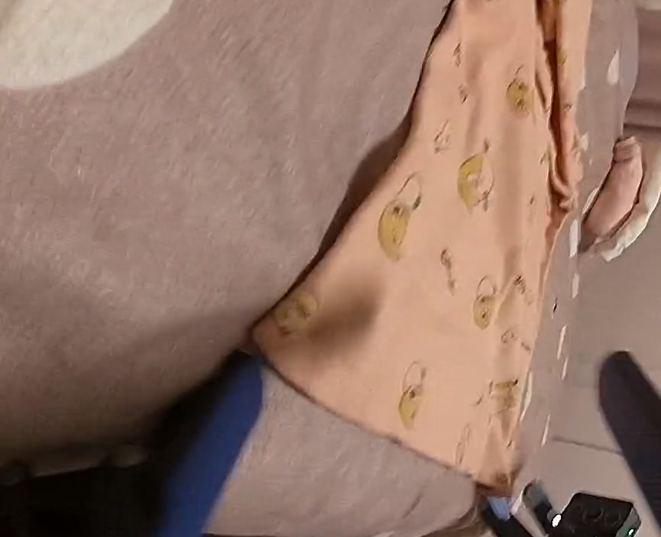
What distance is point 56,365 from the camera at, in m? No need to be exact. 0.07
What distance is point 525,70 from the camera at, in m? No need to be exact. 0.22
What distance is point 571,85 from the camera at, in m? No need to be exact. 0.33
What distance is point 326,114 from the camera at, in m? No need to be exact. 0.12
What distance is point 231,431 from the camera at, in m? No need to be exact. 0.09
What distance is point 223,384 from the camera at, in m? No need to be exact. 0.10
